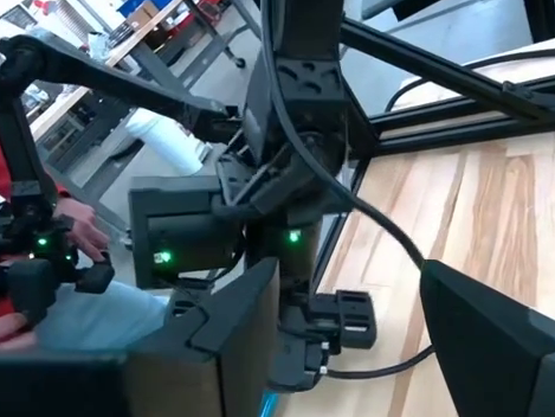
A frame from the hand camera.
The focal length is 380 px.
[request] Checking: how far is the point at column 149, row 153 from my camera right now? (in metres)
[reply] Maybe 3.205 m.
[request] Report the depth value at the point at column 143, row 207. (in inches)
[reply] I'd say 9.5 in.
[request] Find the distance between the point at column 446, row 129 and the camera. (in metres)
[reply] Roughly 0.472 m from the viewpoint.
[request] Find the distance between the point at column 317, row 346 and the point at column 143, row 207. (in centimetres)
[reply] About 15.7 cm.
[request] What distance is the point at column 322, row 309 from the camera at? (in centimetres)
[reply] Somewhere near 33.1 cm.
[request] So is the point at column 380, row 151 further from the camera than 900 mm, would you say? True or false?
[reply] False.
